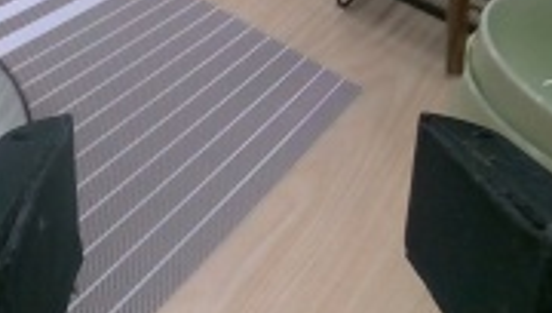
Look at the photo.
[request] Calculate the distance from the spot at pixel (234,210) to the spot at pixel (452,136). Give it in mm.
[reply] 206 mm
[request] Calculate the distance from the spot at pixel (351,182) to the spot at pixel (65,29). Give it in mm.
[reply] 173 mm
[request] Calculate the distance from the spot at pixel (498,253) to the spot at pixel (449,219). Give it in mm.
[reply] 12 mm
